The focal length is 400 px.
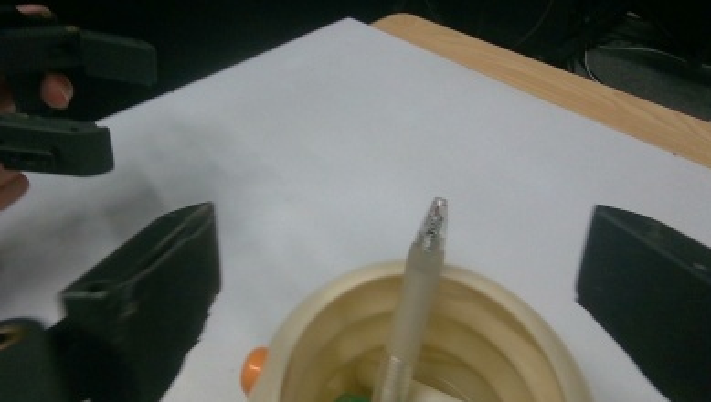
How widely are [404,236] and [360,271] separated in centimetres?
13.5

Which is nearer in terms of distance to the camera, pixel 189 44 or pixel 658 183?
pixel 658 183

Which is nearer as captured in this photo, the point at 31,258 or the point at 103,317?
the point at 103,317

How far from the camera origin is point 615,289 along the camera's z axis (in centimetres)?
8.0

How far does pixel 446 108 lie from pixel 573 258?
180 mm

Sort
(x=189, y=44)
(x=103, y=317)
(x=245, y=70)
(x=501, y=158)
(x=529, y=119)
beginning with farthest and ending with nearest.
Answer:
(x=189, y=44) > (x=245, y=70) > (x=529, y=119) > (x=501, y=158) > (x=103, y=317)

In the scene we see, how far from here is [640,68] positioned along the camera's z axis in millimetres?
1527

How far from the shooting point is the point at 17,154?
15.9cm

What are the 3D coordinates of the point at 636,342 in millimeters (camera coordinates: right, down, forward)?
(54, 27, 75)

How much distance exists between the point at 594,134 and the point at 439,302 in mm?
265

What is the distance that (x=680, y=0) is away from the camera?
4.517ft

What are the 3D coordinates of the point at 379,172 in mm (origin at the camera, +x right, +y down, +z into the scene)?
(19, -23, 316)

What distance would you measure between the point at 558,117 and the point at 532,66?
0.129 m

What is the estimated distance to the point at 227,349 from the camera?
0.736 feet

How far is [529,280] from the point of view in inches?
9.45

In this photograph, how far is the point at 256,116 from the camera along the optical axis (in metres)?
0.383

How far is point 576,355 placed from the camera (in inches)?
8.16

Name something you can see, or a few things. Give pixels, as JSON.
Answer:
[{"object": "clear pen", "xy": [412, 302]}]
